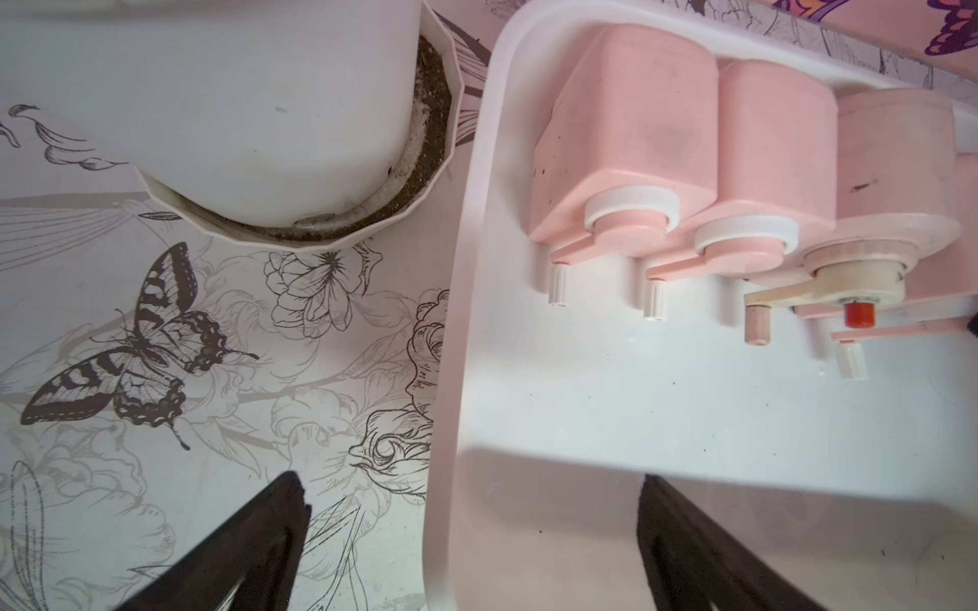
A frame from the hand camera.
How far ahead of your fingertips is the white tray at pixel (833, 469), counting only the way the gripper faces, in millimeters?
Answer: Around 75 mm to go.
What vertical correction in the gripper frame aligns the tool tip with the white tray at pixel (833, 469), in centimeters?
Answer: Move the gripper 8.8 cm down.
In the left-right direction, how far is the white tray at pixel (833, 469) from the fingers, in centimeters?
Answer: It's 21.4 cm to the right.
